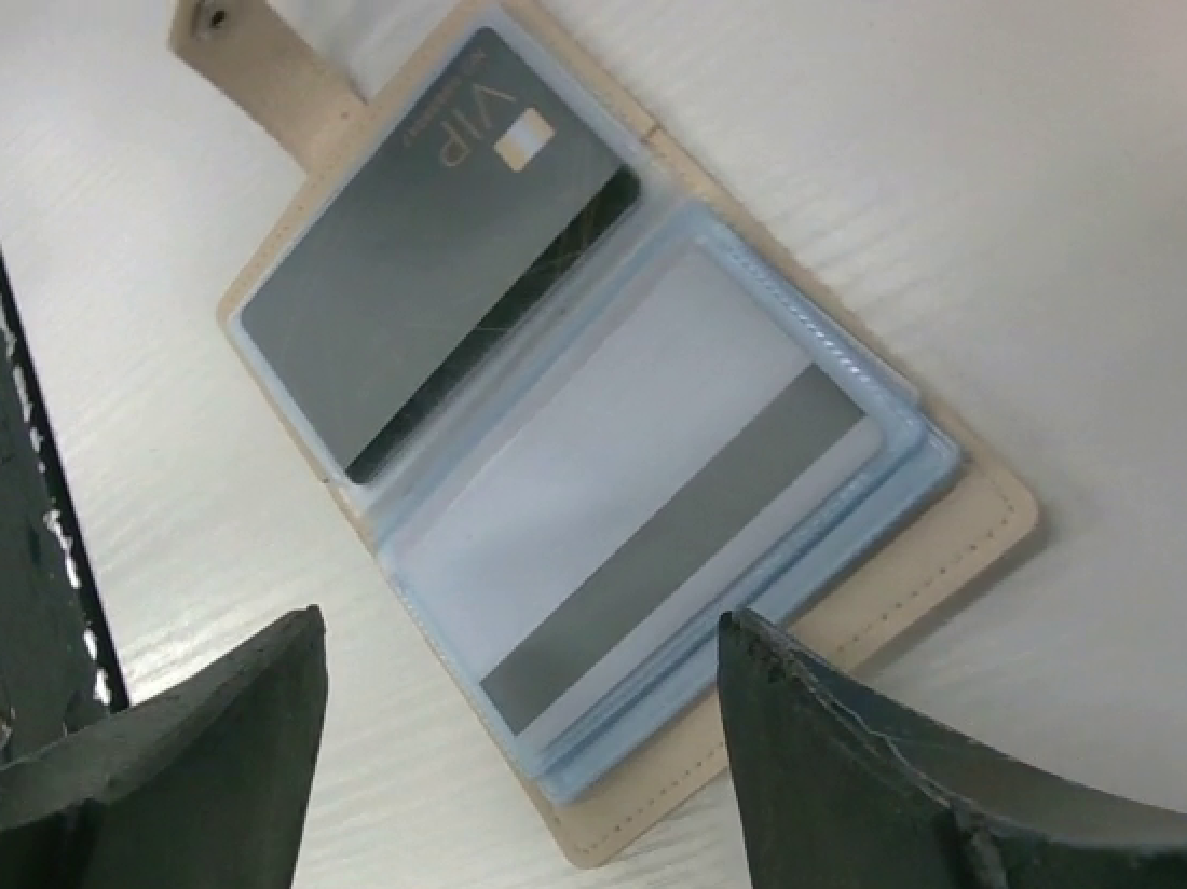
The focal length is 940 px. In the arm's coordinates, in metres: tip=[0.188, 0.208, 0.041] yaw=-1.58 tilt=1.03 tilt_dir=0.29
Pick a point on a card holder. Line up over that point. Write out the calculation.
Card holder: at (611, 767)
Where the gripper would land: (579, 621)
Offset right in the picture ≈ 0.005 m
Offset up in the picture ≈ -0.026 m
Picture right, in the arm's axes = (cos(yaw), sin(yaw)) = (cos(-1.58), sin(-1.58)) = (-0.009, -1.000)
Picture up, in the arm's axes = (-sin(yaw), cos(yaw)) = (1.000, -0.009)
Move = offset right × picture right + offset up × picture up = 0.005 × (-0.009, -1.000) + (-0.026) × (1.000, -0.009) = (-0.026, -0.005) m
New position = tip + move = (0.188, 0.208) + (-0.026, -0.005) = (0.162, 0.203) m
Length of the move = √((-0.026)² + (-0.005)²) = 0.026 m
Lined up before moving (within 0.02 m)? 0.026 ≥ 0.02, so no
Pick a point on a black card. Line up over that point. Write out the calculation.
Black card: at (484, 195)
Where the gripper would land: (579, 621)
Offset right in the picture ≈ -0.022 m
Offset up in the picture ≈ 0.086 m
Picture right, in the arm's axes = (cos(yaw), sin(yaw)) = (cos(-1.58), sin(-1.58)) = (-0.009, -1.000)
Picture up, in the arm's axes = (-sin(yaw), cos(yaw)) = (1.000, -0.009)
Move = offset right × picture right + offset up × picture up = -0.022 × (-0.009, -1.000) + 0.086 × (1.000, -0.009) = (0.086, 0.021) m
New position = tip + move = (0.188, 0.208) + (0.086, 0.021) = (0.274, 0.229) m
Length of the move = √(0.086² + 0.021²) = 0.089 m
Lined up before moving (within 0.02 m)? 0.089 ≥ 0.02, so no
